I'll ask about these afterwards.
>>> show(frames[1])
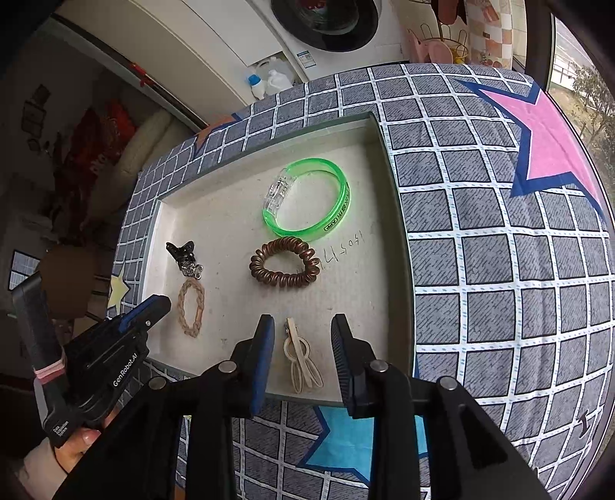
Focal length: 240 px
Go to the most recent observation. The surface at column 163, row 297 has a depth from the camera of 0.205 m.
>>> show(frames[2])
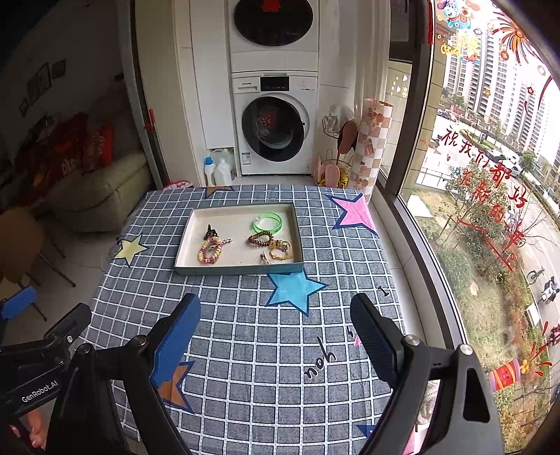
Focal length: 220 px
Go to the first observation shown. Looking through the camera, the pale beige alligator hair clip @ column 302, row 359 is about 0.162 m away.
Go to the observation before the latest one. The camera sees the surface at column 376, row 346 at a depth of 0.146 m.
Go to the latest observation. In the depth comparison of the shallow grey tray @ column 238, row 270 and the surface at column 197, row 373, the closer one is the surface at column 197, row 373.
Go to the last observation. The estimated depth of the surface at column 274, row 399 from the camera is 0.294 m.
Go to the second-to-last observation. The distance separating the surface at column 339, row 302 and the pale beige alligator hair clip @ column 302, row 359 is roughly 0.050 m.
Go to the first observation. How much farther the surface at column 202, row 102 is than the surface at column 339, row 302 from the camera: 0.694 m.
